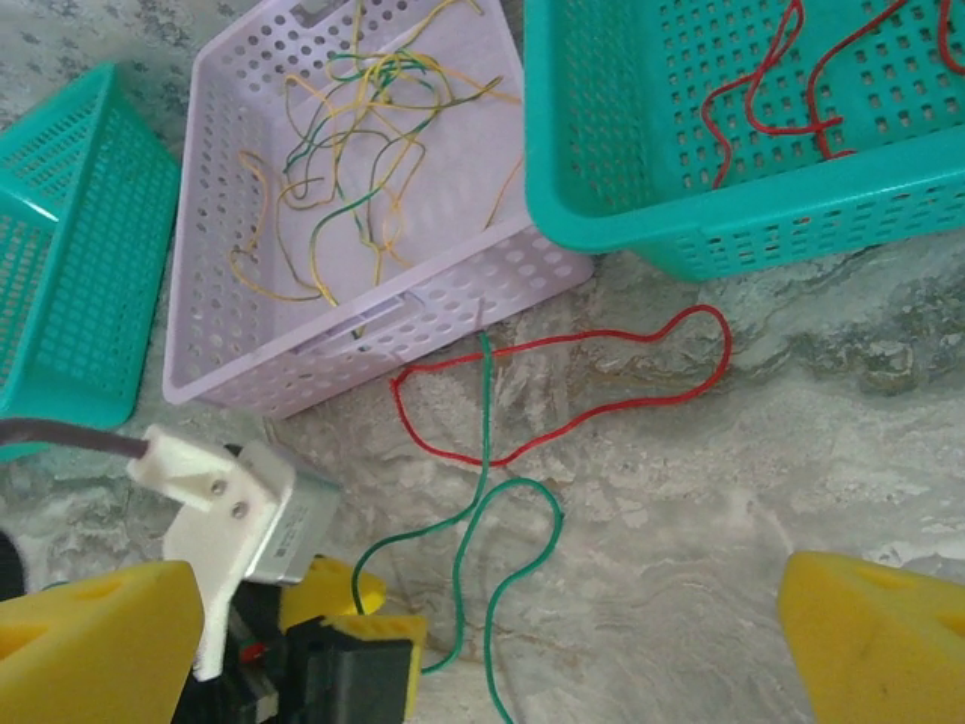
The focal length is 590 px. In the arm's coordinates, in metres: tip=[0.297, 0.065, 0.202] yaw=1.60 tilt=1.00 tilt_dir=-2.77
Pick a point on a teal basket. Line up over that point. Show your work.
Teal basket: at (624, 157)
Going straight down, the gripper lands at: (704, 629)
Offset right in the image ≈ 0.008 m (measured parallel to the ground, though from here the point appears left of the landing spot)
Offset up in the image ≈ 0.214 m
Image right, in the arm's axes = (cos(yaw), sin(yaw)) = (cos(1.60), sin(1.60)) = (-0.029, 1.000)
Image up, in the arm's axes = (-sin(yaw), cos(yaw)) = (-1.000, -0.029)
Move = offset right × image right + offset up × image up = 0.008 × (-0.029, 1.000) + 0.214 × (-1.000, -0.029) = (-0.214, 0.002) m
New position = tip + move = (0.297, 0.065) + (-0.214, 0.002) = (0.083, 0.067) m
Length of the move = √((-0.214)² + 0.002²) = 0.214 m
Lined up before the move (within 0.02 m)? 0.214 ≥ 0.02, so no
